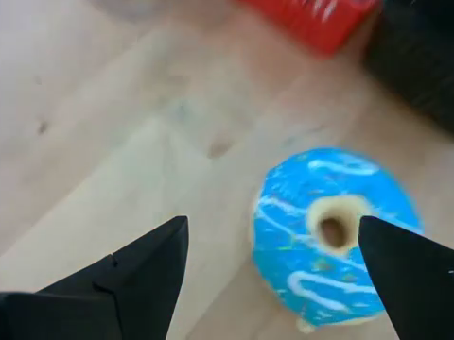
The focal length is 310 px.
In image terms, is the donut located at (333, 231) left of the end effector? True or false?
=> False.
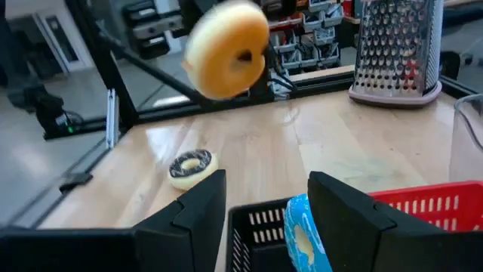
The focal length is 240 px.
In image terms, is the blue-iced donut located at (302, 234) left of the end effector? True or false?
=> False.
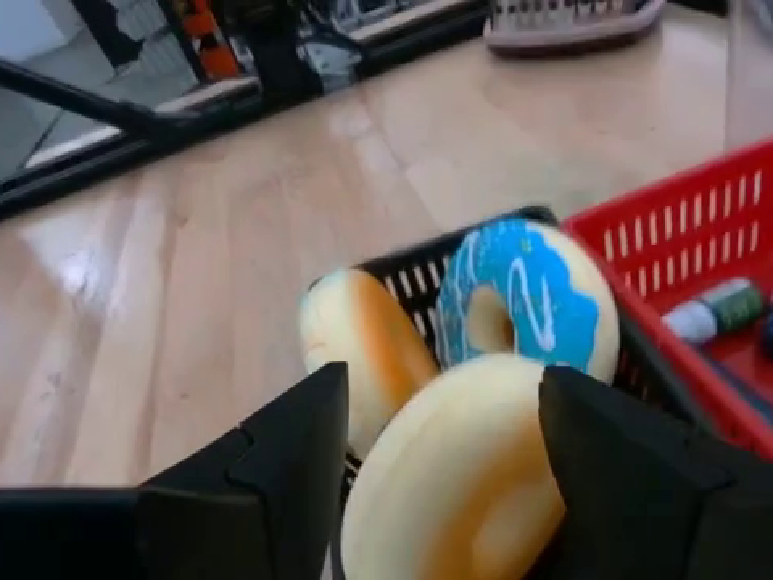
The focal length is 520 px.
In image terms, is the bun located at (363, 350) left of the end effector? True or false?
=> True.
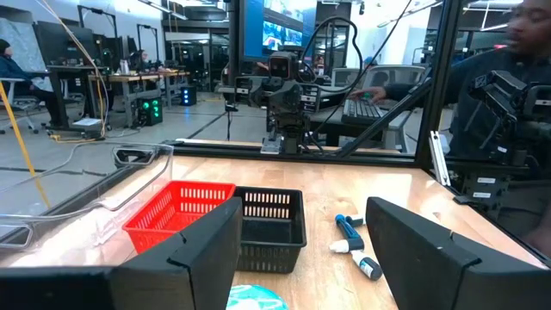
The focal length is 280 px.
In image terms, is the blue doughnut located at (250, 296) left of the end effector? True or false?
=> True.
